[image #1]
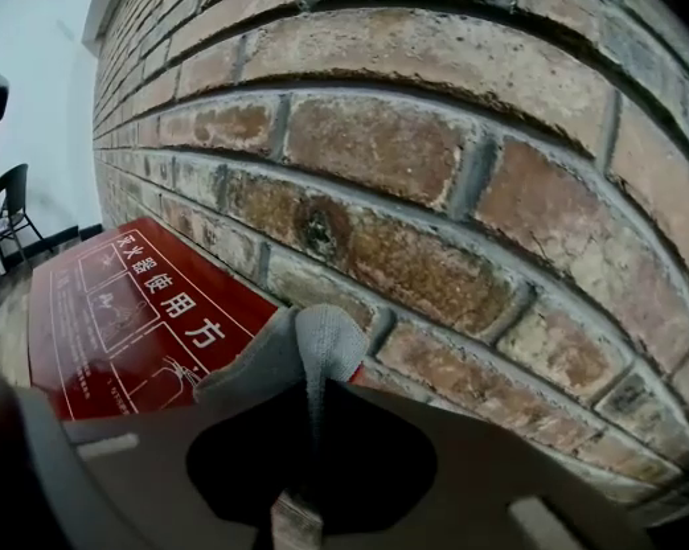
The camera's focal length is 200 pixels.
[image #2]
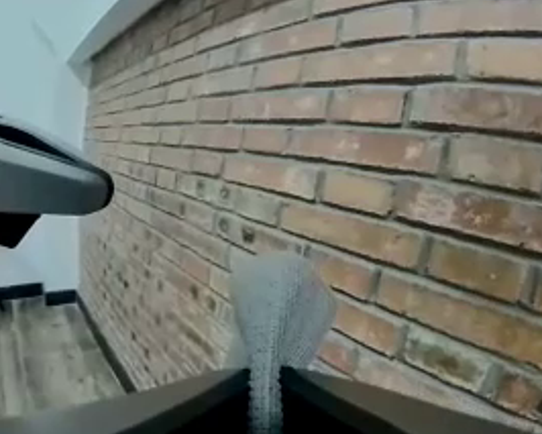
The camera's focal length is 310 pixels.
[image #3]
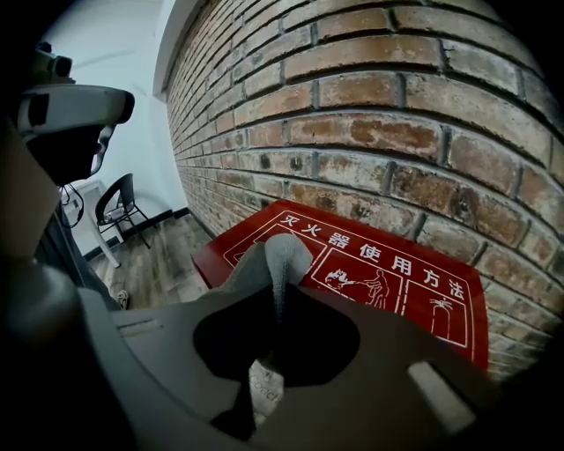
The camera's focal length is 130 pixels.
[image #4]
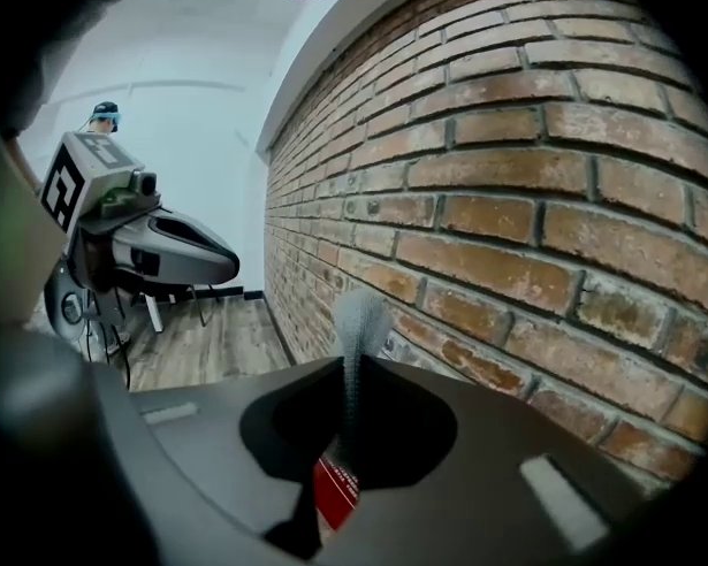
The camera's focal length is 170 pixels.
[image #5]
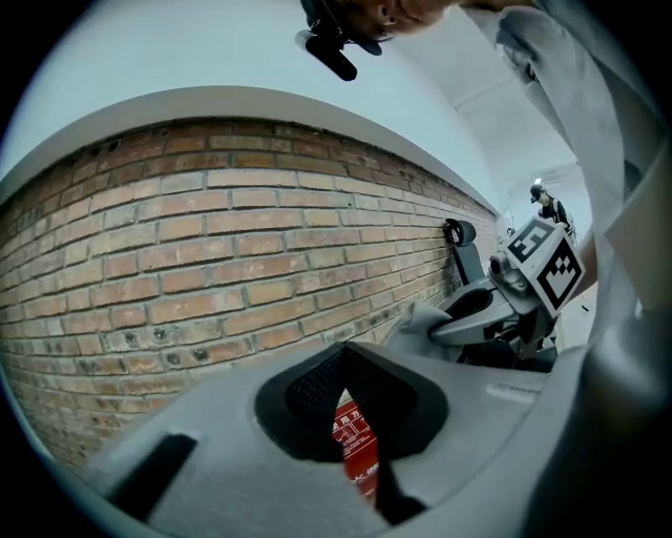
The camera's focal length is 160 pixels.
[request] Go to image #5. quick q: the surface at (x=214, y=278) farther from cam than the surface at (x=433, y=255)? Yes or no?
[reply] No.
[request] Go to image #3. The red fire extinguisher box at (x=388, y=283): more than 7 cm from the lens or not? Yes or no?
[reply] Yes.
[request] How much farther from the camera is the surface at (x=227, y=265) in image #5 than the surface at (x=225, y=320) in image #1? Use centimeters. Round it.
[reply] 19 cm.
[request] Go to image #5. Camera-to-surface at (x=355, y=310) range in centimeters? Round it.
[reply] 49 cm.
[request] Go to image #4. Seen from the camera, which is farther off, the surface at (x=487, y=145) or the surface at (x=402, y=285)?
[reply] The surface at (x=402, y=285).
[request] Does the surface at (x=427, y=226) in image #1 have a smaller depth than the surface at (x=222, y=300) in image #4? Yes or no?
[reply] Yes.
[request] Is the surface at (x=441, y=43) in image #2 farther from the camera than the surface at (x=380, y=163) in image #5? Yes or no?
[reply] No.
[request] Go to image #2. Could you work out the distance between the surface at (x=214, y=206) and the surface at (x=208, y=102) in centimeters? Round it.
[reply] 23 cm.
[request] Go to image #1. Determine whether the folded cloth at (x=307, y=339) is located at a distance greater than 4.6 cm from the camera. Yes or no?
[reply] Yes.
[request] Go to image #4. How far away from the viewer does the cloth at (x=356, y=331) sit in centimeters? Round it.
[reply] 11 cm.
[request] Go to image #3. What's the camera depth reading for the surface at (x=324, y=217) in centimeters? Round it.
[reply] 20 cm.
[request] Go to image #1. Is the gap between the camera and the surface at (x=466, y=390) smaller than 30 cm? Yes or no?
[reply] Yes.
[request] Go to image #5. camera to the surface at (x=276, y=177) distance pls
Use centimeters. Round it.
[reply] 38 cm.
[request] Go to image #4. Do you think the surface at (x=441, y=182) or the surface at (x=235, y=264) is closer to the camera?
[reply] The surface at (x=235, y=264).
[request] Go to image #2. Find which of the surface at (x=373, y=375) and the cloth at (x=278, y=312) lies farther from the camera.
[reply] The surface at (x=373, y=375).
